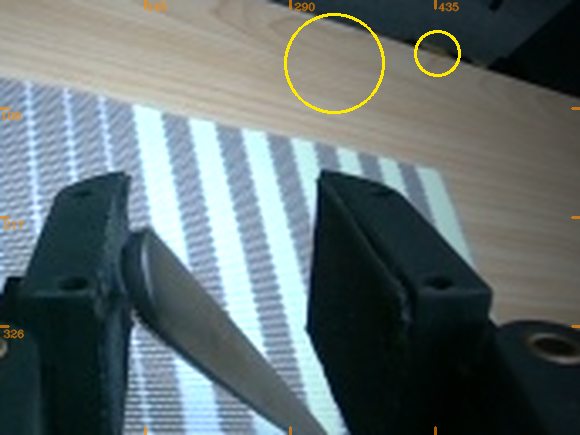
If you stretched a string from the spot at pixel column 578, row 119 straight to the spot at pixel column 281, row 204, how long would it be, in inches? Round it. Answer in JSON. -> {"result_in": 10}
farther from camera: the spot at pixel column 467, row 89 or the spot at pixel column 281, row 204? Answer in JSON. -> {"result": "spot at pixel column 467, row 89"}
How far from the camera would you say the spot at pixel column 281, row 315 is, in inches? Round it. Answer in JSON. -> {"result_in": 10}
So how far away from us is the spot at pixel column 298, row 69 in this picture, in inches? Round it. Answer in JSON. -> {"result_in": 13}
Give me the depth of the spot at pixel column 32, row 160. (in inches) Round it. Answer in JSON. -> {"result_in": 9}
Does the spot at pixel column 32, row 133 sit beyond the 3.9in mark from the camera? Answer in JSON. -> {"result": true}
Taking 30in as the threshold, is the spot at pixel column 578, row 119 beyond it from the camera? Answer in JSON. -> {"result": false}
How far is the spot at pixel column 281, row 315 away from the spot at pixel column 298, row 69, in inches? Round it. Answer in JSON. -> {"result_in": 5}
